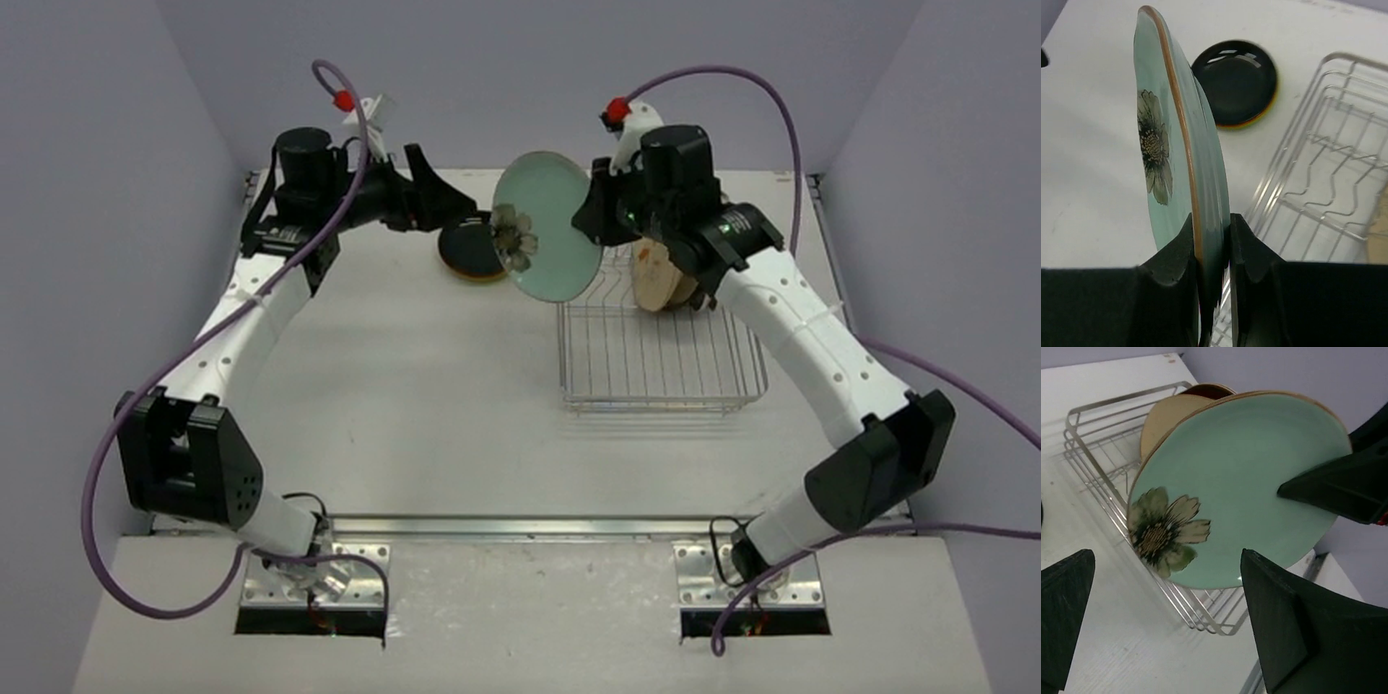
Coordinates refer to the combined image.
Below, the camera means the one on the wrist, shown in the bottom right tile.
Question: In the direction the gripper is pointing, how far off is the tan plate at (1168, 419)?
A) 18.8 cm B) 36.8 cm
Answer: B) 36.8 cm

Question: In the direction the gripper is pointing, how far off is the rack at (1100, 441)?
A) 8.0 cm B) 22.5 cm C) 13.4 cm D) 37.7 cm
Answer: D) 37.7 cm

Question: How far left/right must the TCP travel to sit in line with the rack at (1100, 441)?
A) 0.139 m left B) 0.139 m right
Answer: A) 0.139 m left

